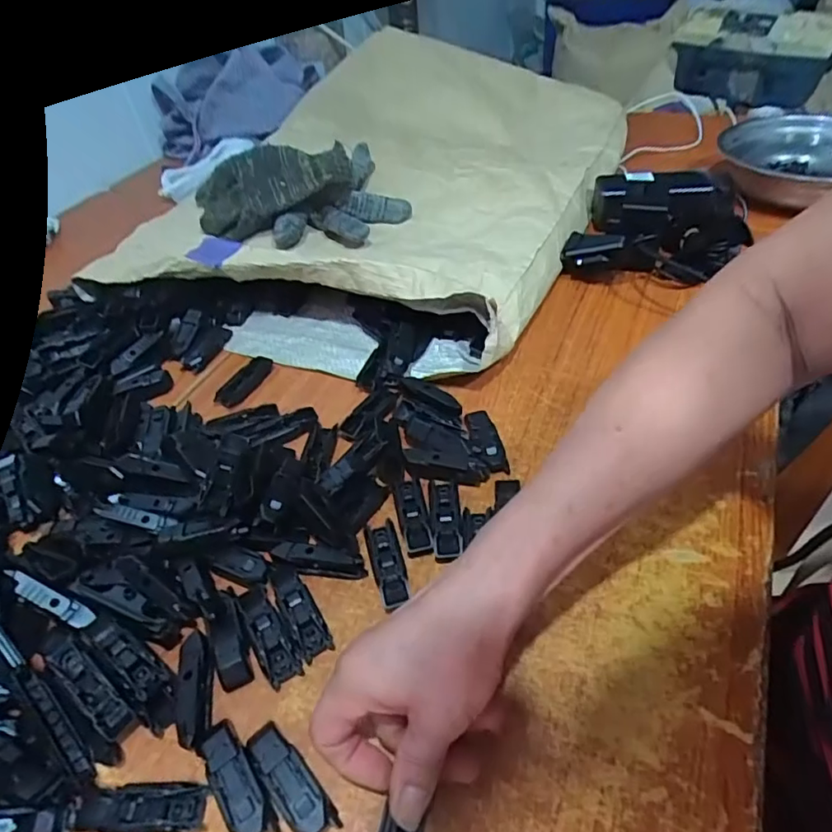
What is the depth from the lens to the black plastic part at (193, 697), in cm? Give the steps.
Opposite edges: (195, 629), (192, 750)
Actual span parallel to the image plane ≈ 7.1 cm
Span in pixels = sqrt((195 - 192)^2 + (750 - 629)^2) = 121 px
Focal length ≈ 560 px
Distance = focal length * actual span / span in pixels = 560 * 7.1 / 121 = 32.9 cm
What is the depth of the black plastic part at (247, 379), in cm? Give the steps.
Opposite edges: (220, 405), (269, 358)
Actual span parallel to the image plane ≈ 6.6 cm
Span in pixels = sqrt((269 - 220)^2 + (405 - 358)^2) = 68 px
Distance = focal length * actual span / span in pixels = 560 * 6.6 / 68 = 54.4 cm
